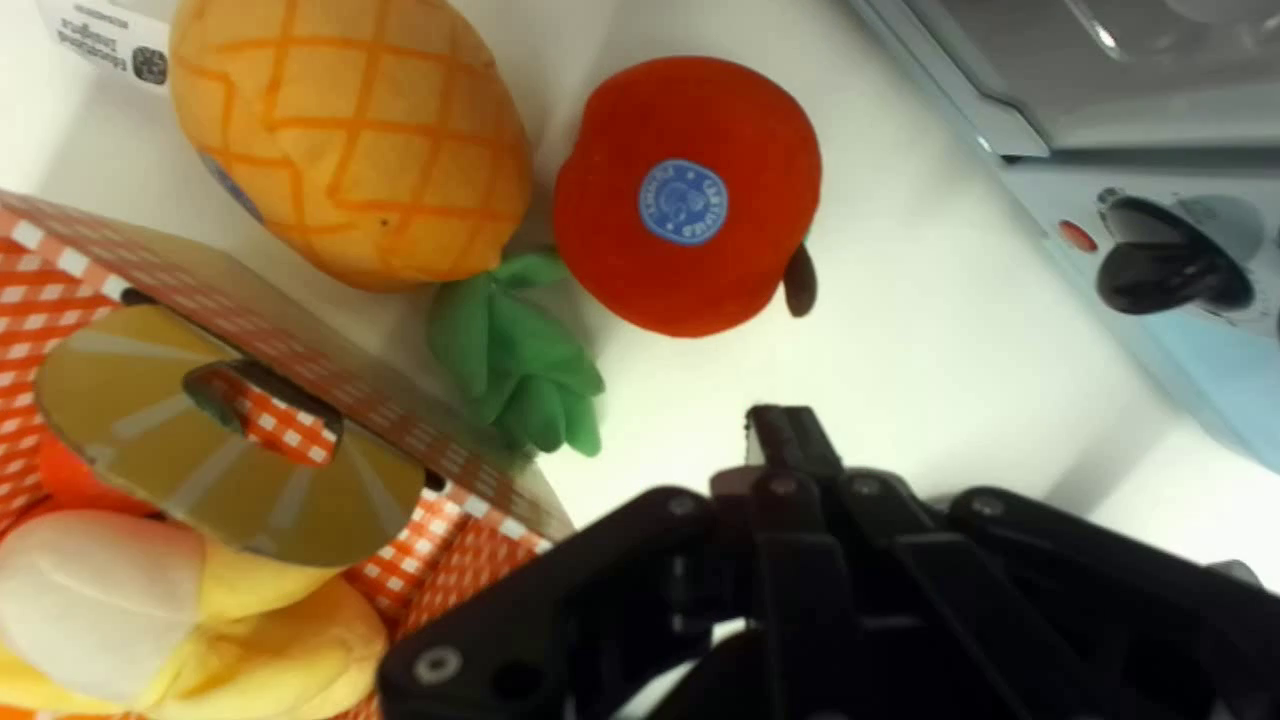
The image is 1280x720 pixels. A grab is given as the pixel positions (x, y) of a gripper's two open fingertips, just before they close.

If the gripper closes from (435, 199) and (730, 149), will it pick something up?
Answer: No

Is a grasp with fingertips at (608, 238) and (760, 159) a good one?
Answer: No

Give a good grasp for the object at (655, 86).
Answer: [[556, 279], [819, 115]]

